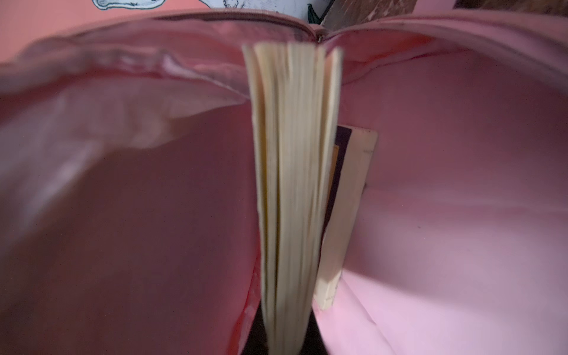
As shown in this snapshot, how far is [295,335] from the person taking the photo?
0.063 meters

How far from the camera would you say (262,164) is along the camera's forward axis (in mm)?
65

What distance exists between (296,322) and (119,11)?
0.419 metres

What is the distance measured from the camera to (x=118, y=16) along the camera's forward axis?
0.933ft

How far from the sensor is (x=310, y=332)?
6.6 cm

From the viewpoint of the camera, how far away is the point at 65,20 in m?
0.282

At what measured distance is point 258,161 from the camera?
0.065 meters

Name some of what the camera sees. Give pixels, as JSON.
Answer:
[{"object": "book", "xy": [292, 184]}]

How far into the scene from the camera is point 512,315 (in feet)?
0.257

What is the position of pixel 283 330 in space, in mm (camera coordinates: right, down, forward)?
(1, 44, 65)

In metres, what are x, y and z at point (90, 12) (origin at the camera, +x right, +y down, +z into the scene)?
(-0.268, -0.226, 0.279)

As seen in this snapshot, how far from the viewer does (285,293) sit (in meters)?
0.069
